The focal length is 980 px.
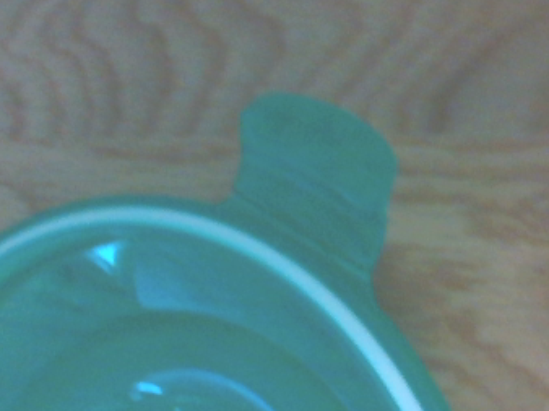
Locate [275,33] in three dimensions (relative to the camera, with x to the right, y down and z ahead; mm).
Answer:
(0, -41, 232)

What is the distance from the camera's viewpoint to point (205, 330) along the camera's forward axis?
0.217 metres

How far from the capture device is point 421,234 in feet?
0.681

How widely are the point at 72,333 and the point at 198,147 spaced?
5.3 cm

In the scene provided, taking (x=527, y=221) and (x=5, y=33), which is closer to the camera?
(x=527, y=221)

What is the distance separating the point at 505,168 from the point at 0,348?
5.09 inches

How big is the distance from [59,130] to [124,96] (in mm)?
21

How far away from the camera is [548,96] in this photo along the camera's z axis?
199 mm

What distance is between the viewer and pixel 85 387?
0.763 ft

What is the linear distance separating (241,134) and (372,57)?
0.036 meters

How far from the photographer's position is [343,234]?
21.2cm

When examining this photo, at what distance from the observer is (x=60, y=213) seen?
0.740 ft

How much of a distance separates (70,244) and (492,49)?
0.340 feet

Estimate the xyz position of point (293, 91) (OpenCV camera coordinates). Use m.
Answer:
(0.004, -0.026, 0.227)

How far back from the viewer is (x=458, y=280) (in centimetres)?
20.2

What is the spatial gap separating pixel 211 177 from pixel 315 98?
0.032 m

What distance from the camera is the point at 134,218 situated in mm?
214

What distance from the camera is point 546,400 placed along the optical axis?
0.626 feet

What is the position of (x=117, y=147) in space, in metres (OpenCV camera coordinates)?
(-0.039, -0.015, 0.249)
